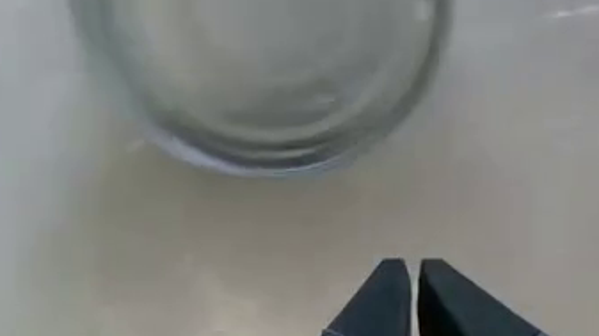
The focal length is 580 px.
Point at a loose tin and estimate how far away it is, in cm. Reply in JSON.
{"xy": [260, 20], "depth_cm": 17.1}
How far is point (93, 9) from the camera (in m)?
0.16
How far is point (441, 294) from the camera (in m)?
0.09
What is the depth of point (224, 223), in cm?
17.3
